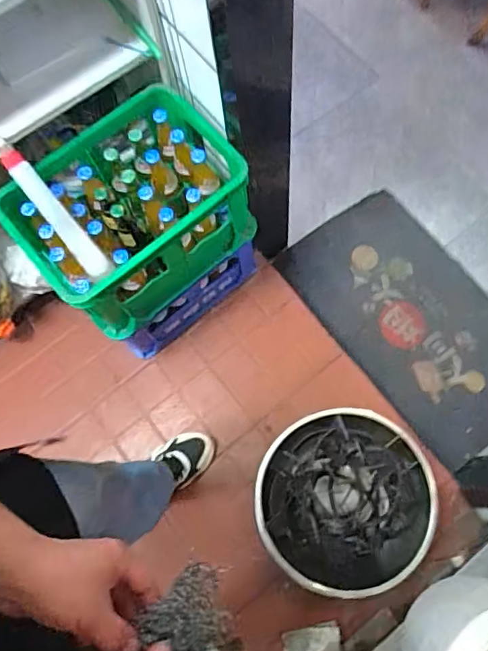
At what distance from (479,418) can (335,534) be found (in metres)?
0.588

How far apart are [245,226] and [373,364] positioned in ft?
2.042

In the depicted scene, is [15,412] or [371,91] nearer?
[15,412]

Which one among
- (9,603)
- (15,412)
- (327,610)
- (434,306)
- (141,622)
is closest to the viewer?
(9,603)

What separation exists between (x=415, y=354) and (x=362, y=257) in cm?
32.8

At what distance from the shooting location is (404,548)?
41.44 inches

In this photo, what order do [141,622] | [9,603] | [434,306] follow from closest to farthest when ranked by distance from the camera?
[9,603]
[141,622]
[434,306]

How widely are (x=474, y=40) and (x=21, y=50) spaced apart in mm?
1438

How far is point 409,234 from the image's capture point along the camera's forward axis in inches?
58.78

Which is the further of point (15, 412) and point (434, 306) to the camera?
point (434, 306)

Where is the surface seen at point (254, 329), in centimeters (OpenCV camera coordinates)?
(3.3, 0.9, 133.9)

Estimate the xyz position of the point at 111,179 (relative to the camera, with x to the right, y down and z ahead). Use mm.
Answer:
(-276, -310, 1100)

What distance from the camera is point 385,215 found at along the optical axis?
1.512 m

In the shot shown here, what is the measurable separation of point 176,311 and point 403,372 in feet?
2.213

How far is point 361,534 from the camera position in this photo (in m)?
1.085

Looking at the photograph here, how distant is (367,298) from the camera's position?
1490 mm

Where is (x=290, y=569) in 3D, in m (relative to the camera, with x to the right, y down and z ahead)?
(0.106, 0.529, 1.109)

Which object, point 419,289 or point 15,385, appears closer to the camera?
point 15,385

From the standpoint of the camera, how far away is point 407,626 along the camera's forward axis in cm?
100.9

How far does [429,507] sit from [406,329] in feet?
1.818

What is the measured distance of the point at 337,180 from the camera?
5.494 ft

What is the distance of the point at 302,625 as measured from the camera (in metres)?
1.147

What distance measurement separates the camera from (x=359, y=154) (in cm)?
165.4
